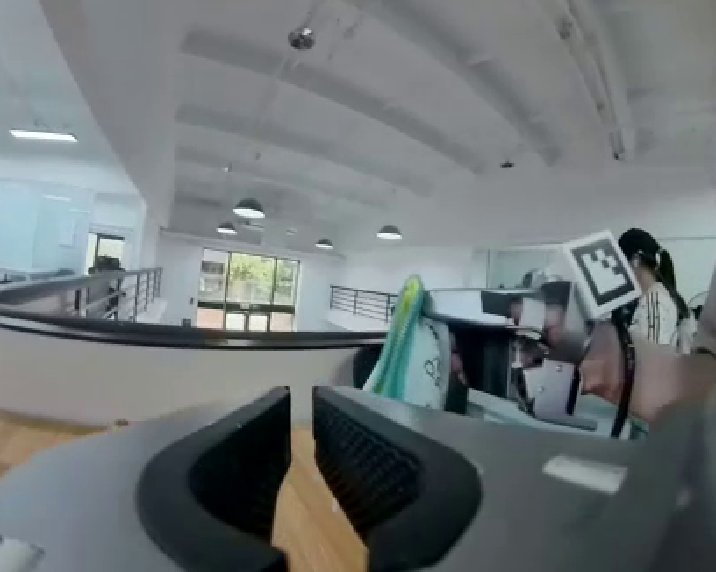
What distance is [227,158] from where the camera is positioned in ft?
15.292

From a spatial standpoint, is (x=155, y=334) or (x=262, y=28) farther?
(x=262, y=28)

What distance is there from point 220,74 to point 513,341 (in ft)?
13.548

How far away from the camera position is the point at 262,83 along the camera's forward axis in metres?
2.860

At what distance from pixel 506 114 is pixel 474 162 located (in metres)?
1.972

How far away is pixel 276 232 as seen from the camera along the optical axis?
643.3 centimetres

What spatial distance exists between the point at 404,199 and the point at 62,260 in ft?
25.027

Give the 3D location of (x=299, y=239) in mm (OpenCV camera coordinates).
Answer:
(-1518, -1217, 6708)

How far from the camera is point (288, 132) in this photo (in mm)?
4121

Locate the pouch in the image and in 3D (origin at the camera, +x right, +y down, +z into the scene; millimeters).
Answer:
(418, 341), at (50, 46, 221)

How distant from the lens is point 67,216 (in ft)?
8.950

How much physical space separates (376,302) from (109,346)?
6.335 metres

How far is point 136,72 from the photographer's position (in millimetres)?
1180

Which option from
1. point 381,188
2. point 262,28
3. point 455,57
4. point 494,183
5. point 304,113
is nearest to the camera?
point 262,28

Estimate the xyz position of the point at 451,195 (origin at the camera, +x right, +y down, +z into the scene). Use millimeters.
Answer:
(2262, -2088, 6042)

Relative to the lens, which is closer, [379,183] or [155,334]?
[155,334]

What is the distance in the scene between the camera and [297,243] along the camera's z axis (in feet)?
21.967

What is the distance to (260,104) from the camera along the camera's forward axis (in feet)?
10.855
